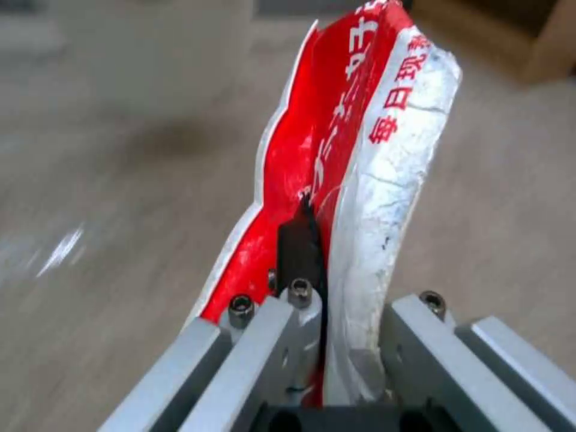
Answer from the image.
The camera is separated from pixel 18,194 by 32 centimetres.
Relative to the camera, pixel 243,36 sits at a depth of 71 centimetres.
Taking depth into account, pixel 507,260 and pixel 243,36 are 64 centimetres apart.
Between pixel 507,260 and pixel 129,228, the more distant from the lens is pixel 507,260.
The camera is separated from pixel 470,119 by 63 centimetres.
